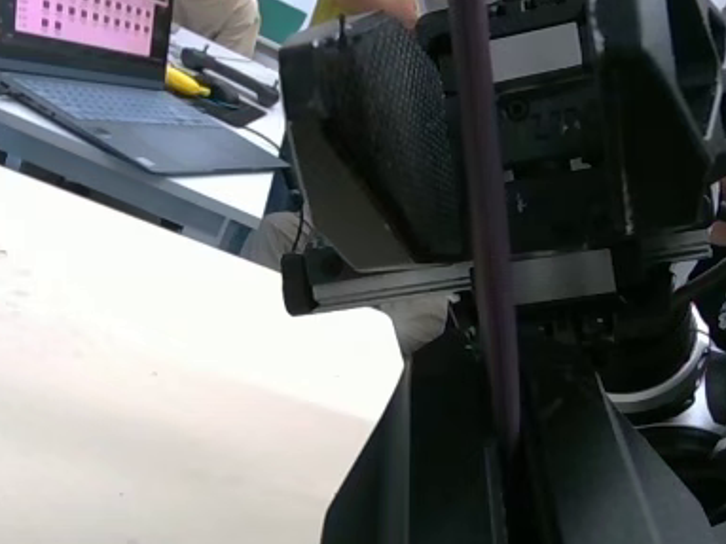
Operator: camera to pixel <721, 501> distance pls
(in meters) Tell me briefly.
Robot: Looks like 0.304 m.
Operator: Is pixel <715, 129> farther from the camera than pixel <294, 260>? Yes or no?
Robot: No
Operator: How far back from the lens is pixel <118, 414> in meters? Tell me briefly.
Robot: I'd estimate 0.371 m.
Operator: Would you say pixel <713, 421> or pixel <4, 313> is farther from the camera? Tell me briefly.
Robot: Looks like pixel <4, 313>.
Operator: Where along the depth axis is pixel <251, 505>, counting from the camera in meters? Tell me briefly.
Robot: It's 0.351 m away.
